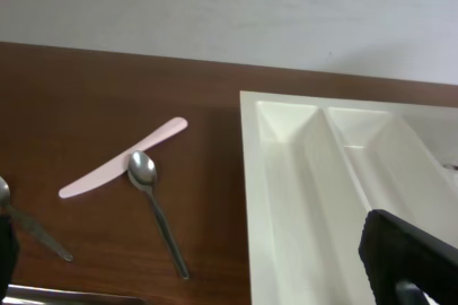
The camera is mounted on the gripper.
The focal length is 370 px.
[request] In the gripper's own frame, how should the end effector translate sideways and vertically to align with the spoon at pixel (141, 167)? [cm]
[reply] left 4.8, then down 13.7
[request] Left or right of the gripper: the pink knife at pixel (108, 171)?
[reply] left
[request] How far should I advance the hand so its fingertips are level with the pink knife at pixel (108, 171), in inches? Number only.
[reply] 9.0
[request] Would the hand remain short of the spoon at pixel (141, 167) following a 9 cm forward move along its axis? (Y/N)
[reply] Y
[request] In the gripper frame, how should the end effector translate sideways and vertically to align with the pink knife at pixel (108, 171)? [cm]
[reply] left 8.4, then down 15.1
